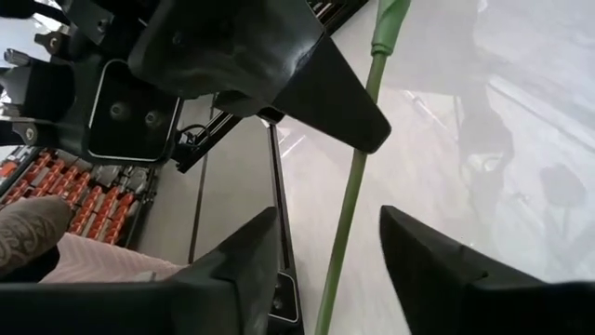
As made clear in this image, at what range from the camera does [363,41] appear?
44.5cm

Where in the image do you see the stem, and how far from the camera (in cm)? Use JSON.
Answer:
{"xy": [353, 186], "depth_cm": 9.9}

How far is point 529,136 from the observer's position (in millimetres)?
213

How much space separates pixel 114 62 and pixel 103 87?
0.033 ft

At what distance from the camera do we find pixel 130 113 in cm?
12.2

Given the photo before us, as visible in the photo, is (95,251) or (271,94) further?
(95,251)

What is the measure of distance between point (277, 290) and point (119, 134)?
0.191 meters

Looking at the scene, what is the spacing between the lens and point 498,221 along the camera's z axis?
19.8cm

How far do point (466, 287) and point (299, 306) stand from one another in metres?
0.236

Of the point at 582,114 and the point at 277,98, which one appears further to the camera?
the point at 582,114

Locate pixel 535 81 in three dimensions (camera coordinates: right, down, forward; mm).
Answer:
(181, -68, 231)

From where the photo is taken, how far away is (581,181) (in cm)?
17.8

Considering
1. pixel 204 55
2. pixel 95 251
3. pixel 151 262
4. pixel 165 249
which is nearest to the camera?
pixel 204 55

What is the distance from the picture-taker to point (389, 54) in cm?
9.3

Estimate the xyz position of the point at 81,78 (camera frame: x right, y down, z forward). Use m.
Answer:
(-0.085, -0.035, 0.114)

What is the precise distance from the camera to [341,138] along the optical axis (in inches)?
3.75

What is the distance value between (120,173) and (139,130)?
12.984ft

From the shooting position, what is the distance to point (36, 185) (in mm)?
2696
